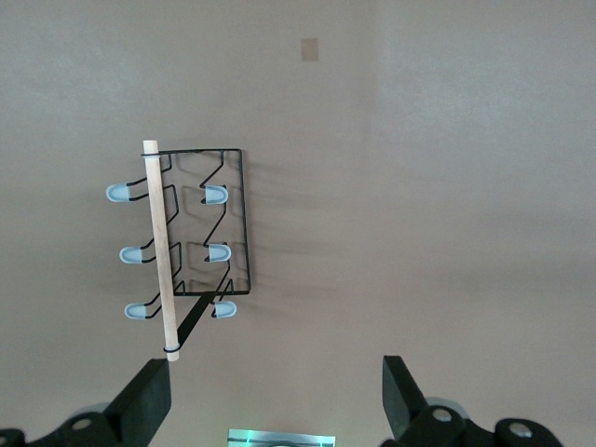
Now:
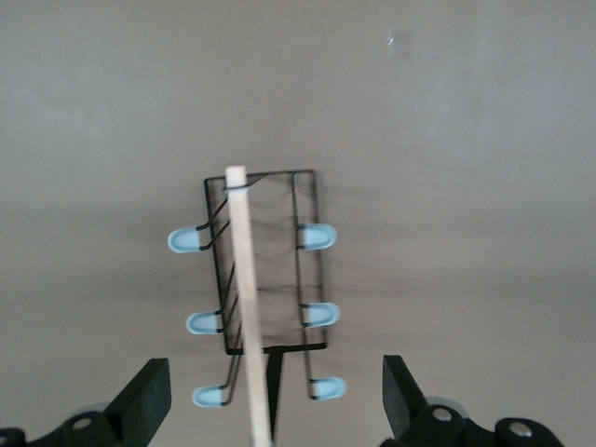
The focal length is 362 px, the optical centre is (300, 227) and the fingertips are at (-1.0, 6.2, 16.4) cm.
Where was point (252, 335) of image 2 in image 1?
[161, 262]
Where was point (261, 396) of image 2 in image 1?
[169, 307]
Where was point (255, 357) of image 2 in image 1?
[164, 278]
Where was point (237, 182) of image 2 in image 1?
[150, 150]
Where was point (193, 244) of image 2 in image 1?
[124, 196]
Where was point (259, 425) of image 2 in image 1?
[168, 329]
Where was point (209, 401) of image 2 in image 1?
[136, 314]
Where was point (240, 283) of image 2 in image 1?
[154, 223]
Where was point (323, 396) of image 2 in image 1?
[221, 315]
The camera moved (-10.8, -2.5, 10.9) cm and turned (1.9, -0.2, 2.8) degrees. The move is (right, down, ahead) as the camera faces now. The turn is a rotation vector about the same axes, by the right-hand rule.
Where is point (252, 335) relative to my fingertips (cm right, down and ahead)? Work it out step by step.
Same point in image 1: (161, 262)
Lens distortion: small
Corrected for the turn = (161, 262) rotated by (-1.9, 0.2, -2.8) degrees = (164, 281)
Disparity in x = 164 - 252 = -88 px
Pixels from centre = 164 - 300 = -136 px
Depth = (focal length · move right - pixels from centre · move ahead) / disparity = (362 · (-10.8) - (-136) · 10.9) / (-88) = (-3909.6 - (-1482.4)) / (-88) = -2427.2 / (-88) = 27.6 cm
Right of the camera = (x - centre x) · depth / focal length = (252 - 300) · 27.6 / 362 = -3.7 cm
Down from the camera = (y - centre y) · depth / focal length = (335 - 227) · 27.6 / 362 = 8.2 cm
From the fingertips = (right, down, depth) - fingertips = (-3.7, 8.2, 27.6) - (-1.0, 6.2, 16.4) = (-2.7, 2.0, 11.2) cm
Between the fingers? no
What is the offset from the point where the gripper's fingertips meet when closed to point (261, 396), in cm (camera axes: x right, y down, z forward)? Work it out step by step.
Same point in image 1: (169, 307)
Lens distortion: small
Corrected for the turn = (169, 307) rotated by (-1.9, 0.2, -2.8) degrees = (174, 326)
Disparity in x = 174 - 261 = -87 px
Pixels from centre = 174 - 300 = -126 px
Depth = (focal length · move right - pixels from centre · move ahead) / disparity = (362 · (-10.8) - (-126) · 10.9) / (-87) = (-3909.6 - (-1373.4)) / (-87) = -2536.2 / (-87) = 29.2 cm
Right of the camera = (x - centre x) · depth / focal length = (261 - 300) · 29.2 / 362 = -3.1 cm
Down from the camera = (y - centre y) · depth / focal length = (396 - 227) · 29.2 / 362 = 13.6 cm
From the fingertips = (right, down, depth) - fingertips = (-3.1, 13.6, 29.2) - (-1.0, 6.2, 16.4) = (-2.1, 7.4, 12.8) cm
Between the fingers? no
